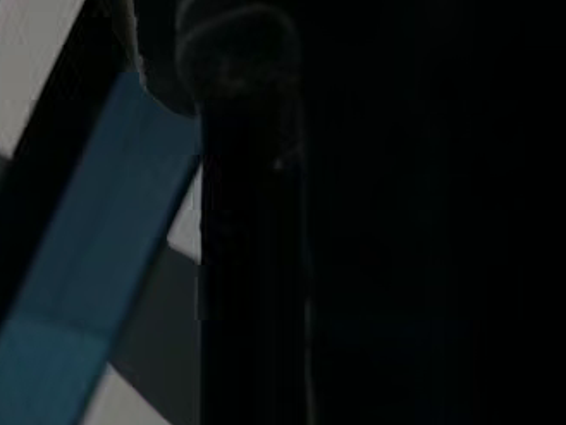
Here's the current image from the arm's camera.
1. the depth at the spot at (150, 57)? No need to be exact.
7 cm
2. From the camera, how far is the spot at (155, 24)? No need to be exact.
7 cm
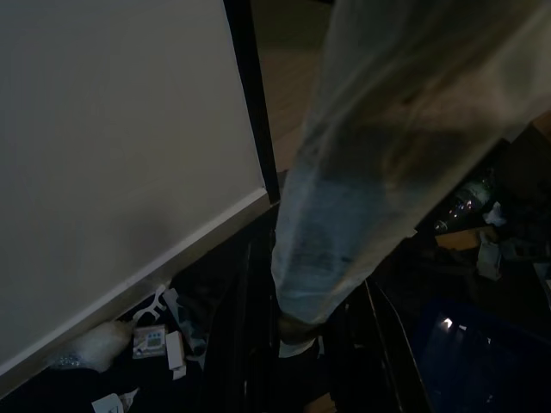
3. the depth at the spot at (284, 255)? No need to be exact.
6 cm
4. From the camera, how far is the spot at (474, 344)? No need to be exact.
72 cm
